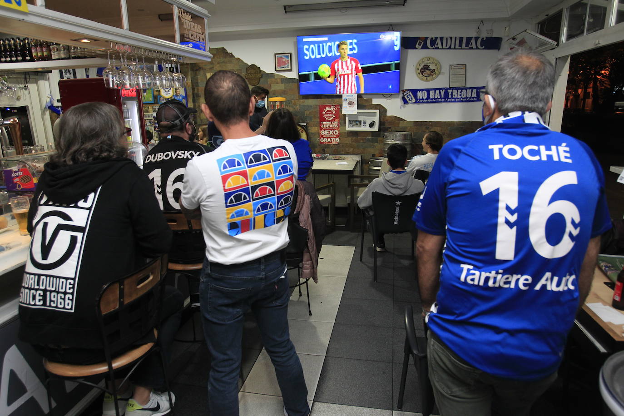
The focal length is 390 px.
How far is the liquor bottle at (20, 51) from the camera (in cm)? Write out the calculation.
Edge pixels: (18, 37), (20, 61)
Actual span ~ 20.5 cm
Span in the image = sqrt((20 - 18)**2 + (61 - 37)**2) = 24 px
Distance = focal length * actual span / span in the image = 390 * 20.5 / 24 = 333.1 cm
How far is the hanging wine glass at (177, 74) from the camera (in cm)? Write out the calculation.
Edge pixels: (176, 61), (180, 89)
Actual span ~ 22.3 cm
Span in the image = sqrt((180 - 176)**2 + (89 - 61)**2) = 28 px
Distance = focal length * actual span / span in the image = 390 * 22.3 / 28 = 310.6 cm
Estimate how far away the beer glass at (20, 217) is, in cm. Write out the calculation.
Edge pixels: (22, 195), (22, 235)
Actual span ~ 18.7 cm
Span in the image = 235 - 195 = 40 px
Distance = focal length * actual span / span in the image = 390 * 18.7 / 40 = 182.3 cm
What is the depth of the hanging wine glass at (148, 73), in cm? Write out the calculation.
Edge pixels: (143, 58), (146, 88)
Actual span ~ 22.5 cm
Span in the image = sqrt((146 - 143)**2 + (88 - 58)**2) = 30 px
Distance = focal length * actual span / span in the image = 390 * 22.5 / 30 = 292.5 cm
